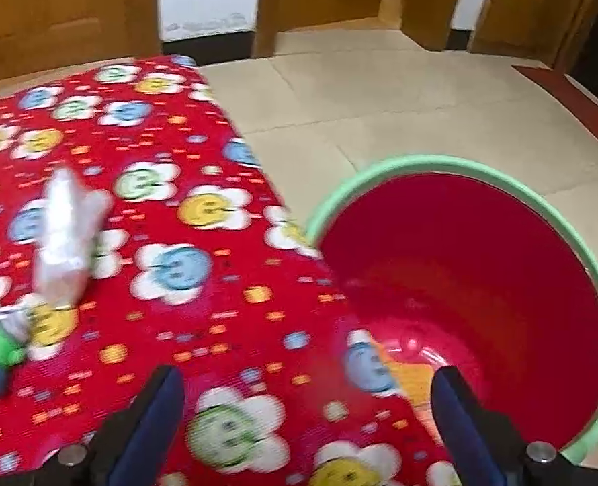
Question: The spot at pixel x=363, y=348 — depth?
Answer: 18.6cm

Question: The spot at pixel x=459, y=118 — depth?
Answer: 142.3cm

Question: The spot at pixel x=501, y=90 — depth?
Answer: 166.5cm

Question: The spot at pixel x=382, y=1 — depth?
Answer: 207.4cm

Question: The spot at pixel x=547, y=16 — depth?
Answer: 180.9cm

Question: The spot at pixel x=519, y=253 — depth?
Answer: 32.4cm

